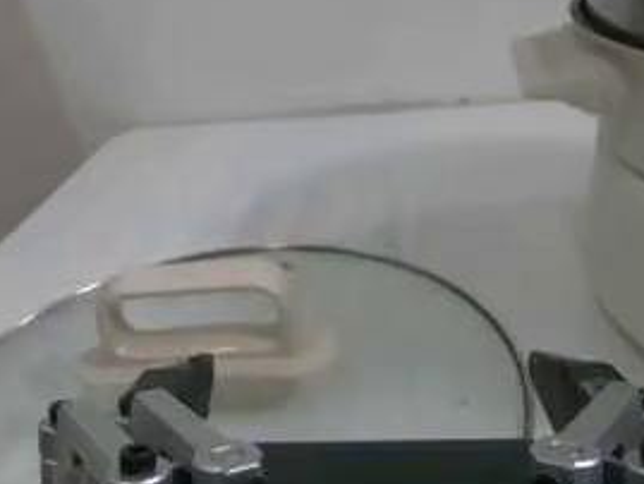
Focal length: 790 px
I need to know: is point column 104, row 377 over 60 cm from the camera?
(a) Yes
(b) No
b
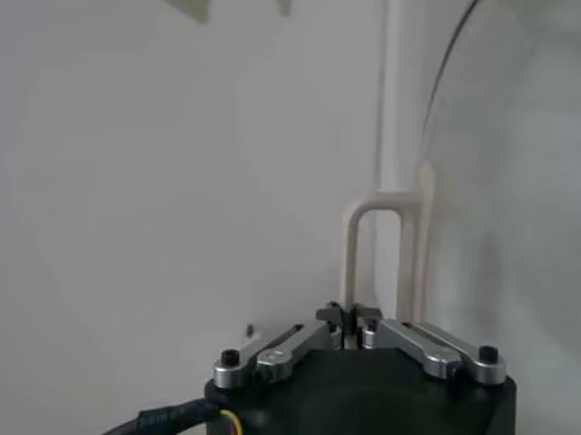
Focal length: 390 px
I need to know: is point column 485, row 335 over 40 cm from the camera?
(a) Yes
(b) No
b
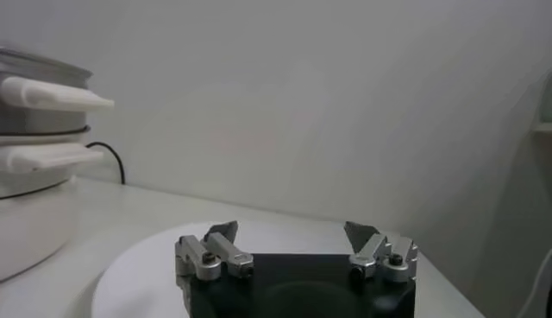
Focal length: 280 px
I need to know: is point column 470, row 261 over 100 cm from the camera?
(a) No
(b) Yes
a
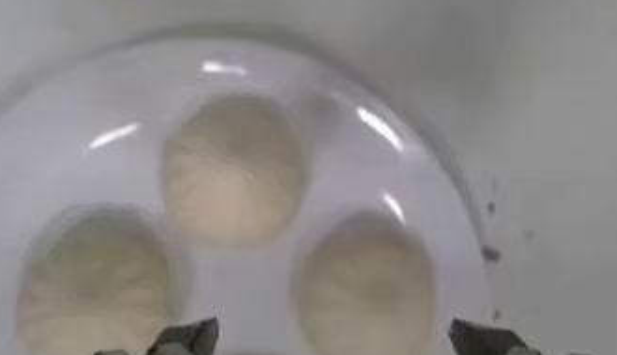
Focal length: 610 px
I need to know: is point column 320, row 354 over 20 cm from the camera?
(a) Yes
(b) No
a
